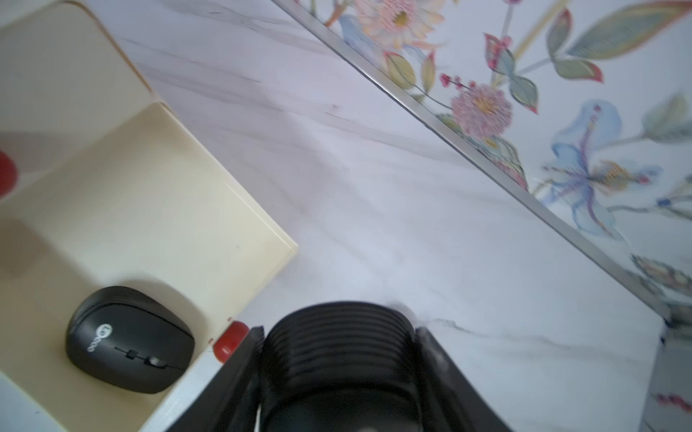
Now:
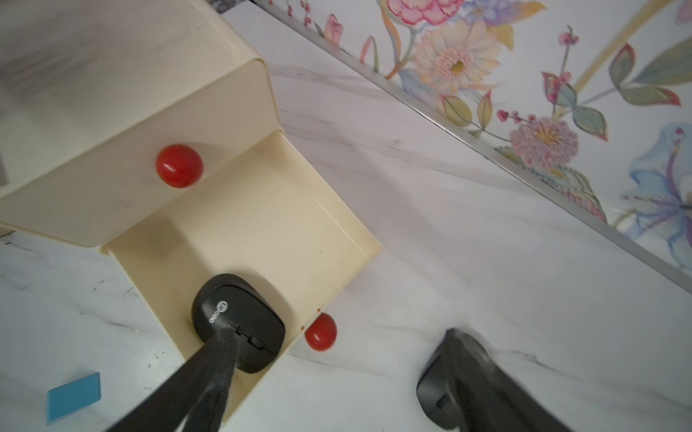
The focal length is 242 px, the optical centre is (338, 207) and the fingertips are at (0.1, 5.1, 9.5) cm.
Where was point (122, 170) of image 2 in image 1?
out of view
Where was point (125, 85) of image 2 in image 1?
out of view
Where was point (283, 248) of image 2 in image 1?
[189, 247]
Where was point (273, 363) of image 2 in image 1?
[180, 379]
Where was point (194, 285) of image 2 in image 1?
[70, 303]
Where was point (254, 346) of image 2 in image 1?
[154, 366]
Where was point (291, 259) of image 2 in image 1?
[200, 259]
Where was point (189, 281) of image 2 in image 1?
[63, 298]
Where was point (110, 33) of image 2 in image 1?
out of view
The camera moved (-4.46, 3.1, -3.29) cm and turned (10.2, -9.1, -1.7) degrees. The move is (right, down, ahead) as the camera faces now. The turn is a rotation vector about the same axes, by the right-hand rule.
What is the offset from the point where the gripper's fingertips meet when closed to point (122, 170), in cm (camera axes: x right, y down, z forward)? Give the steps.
Match in image 1: out of view, so can't triangulate
Depth ≈ 16.7 cm
Right of the camera ≈ -14.9 cm
Down from the camera ≈ -2.3 cm
From the fingertips = (right, down, depth) - fingertips = (-14.9, -2.3, 16.7) - (0.1, 5.1, 9.5) = (-15.0, -7.4, 7.2) cm
Between the fingers? no
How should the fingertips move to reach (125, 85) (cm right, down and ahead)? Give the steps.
Match in image 1: out of view, so can't triangulate
Depth ≈ 16.8 cm
Right of the camera ≈ -14.8 cm
Down from the camera ≈ -7.9 cm
From the fingertips = (right, down, depth) - fingertips = (-14.8, -7.9, 16.8) - (0.1, 5.1, 9.5) = (-14.9, -13.0, 7.3) cm
Between the fingers? no
